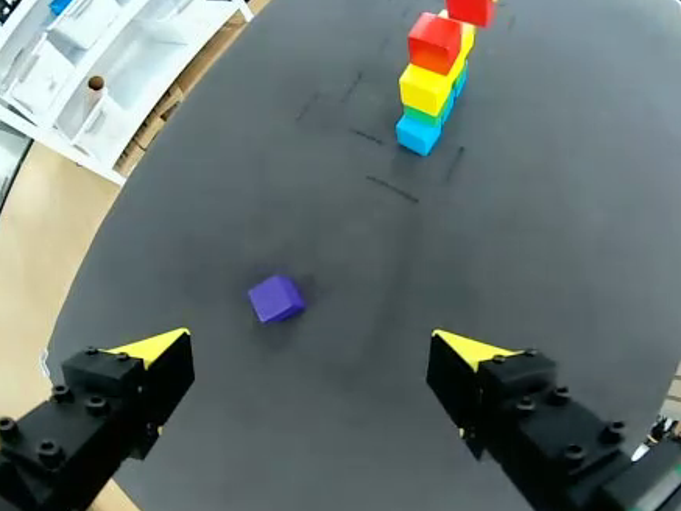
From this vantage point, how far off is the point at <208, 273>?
It's about 31.0 cm away.

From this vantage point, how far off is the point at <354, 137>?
It's about 30.3 cm away.

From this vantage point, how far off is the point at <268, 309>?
It's about 25.7 cm away.

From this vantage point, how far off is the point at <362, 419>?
It's about 25.3 cm away.

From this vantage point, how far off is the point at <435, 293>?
It's about 26.0 cm away.

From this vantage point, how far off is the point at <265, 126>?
It's about 32.9 cm away.

